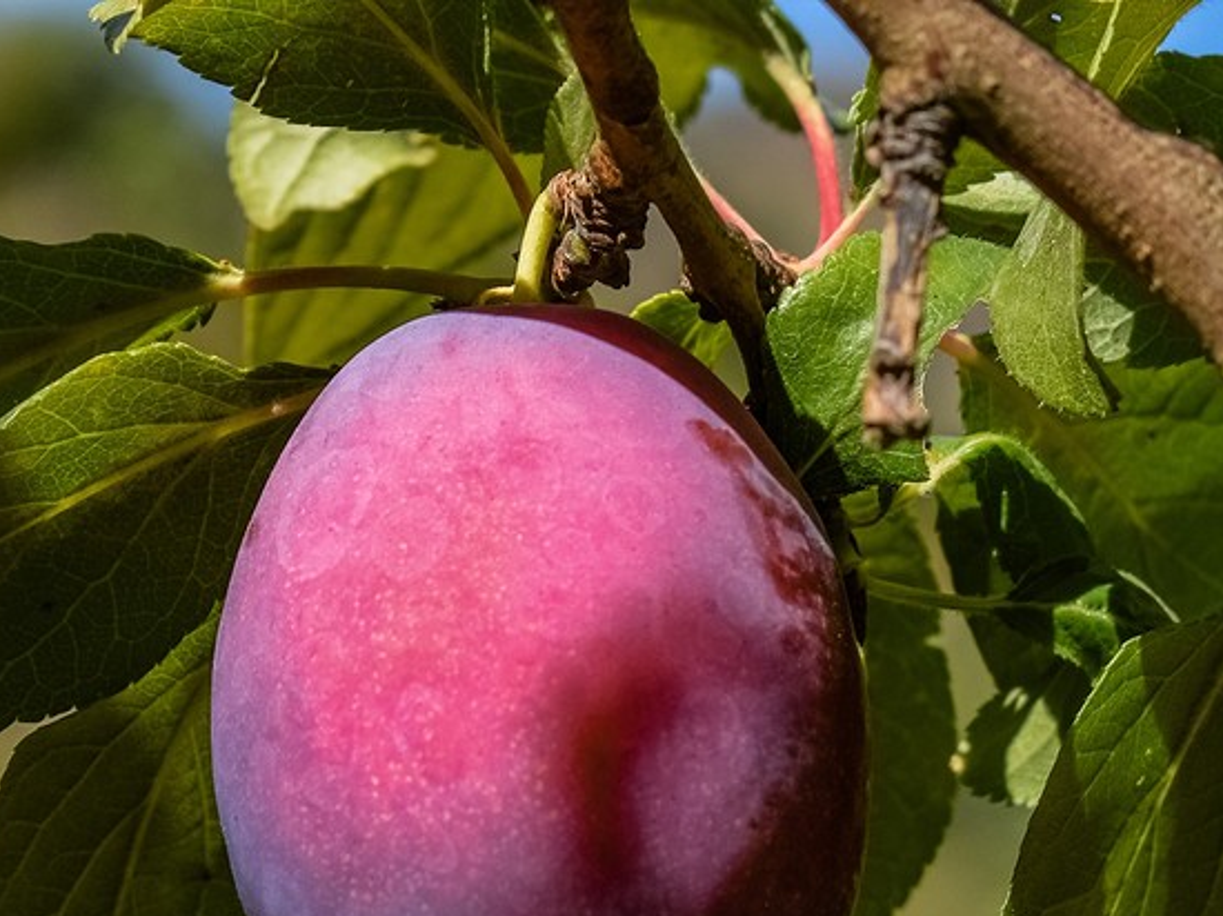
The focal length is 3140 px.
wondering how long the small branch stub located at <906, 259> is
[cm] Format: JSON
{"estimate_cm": 2}
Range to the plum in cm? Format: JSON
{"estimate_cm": 20}
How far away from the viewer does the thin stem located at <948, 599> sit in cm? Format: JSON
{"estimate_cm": 24}
